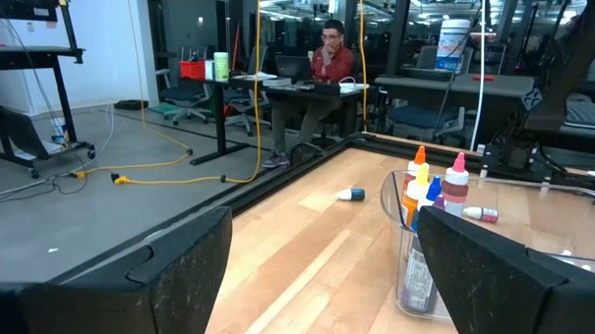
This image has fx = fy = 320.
In this photo, of pixel <196, 170> and pixel <138, 119>, the one closer to the camera is pixel <196, 170>.
Measured from the camera, pixel <157, 132> is 389 cm away.
The camera is separated from pixel <282, 95> by 233 cm.
